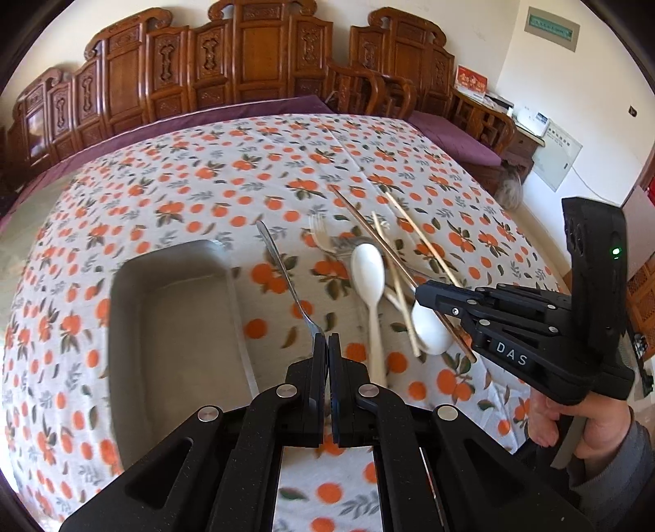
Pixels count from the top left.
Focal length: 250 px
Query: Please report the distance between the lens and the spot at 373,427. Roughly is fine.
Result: Depth: 7 centimetres.
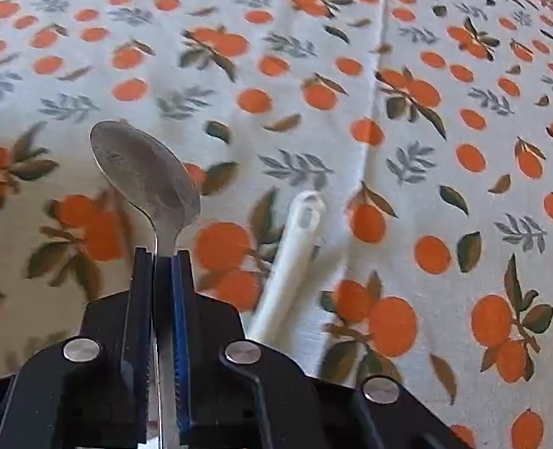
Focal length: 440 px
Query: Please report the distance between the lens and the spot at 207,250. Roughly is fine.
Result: Depth: 20 centimetres.
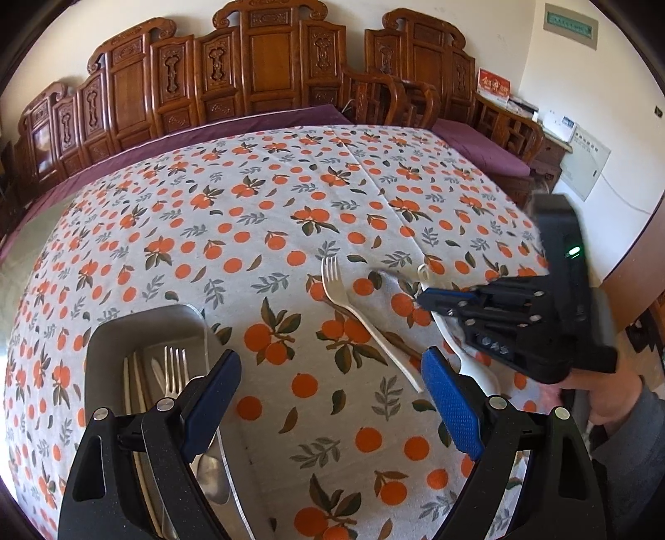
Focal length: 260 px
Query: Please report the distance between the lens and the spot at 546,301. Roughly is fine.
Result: Depth: 15 centimetres.
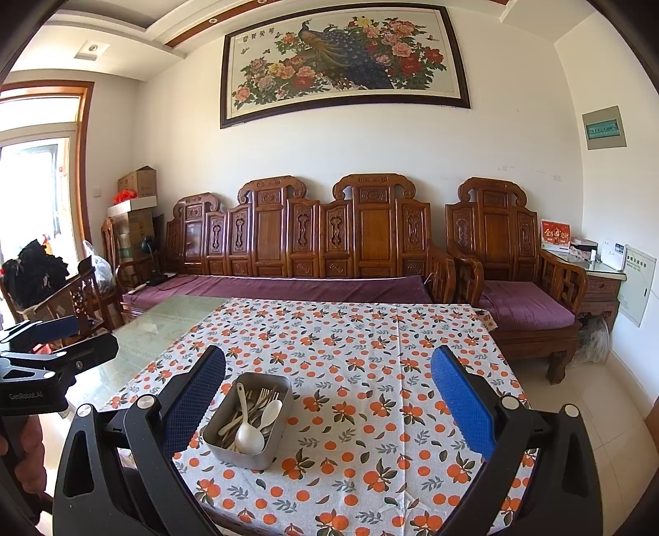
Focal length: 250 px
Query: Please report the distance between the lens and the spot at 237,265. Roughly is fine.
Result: Depth: 178 centimetres.
